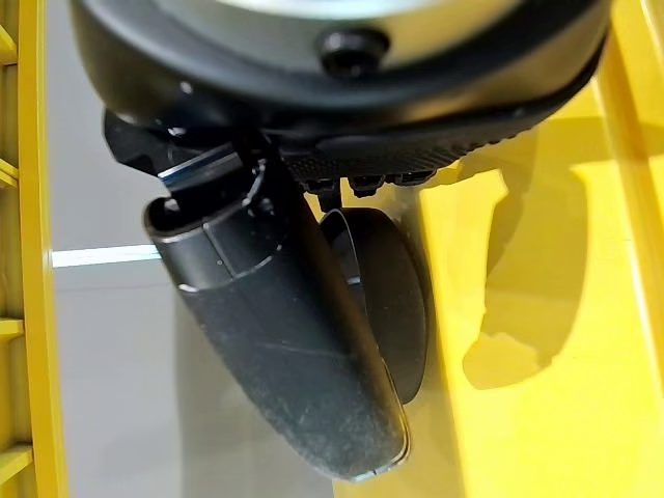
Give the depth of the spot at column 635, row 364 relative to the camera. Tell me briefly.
Looking through the camera, the spot at column 635, row 364 is about 0.096 metres away.
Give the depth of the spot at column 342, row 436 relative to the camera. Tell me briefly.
Looking through the camera, the spot at column 342, row 436 is about 0.069 metres away.
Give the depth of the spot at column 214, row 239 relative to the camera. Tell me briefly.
Looking through the camera, the spot at column 214, row 239 is about 0.049 metres away.
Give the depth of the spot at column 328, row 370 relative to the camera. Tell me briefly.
Looking through the camera, the spot at column 328, row 370 is about 0.063 metres away.
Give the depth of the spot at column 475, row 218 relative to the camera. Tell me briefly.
Looking through the camera, the spot at column 475, row 218 is about 0.151 metres away.
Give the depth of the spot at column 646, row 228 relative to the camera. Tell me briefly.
Looking through the camera, the spot at column 646, row 228 is about 0.092 metres away.
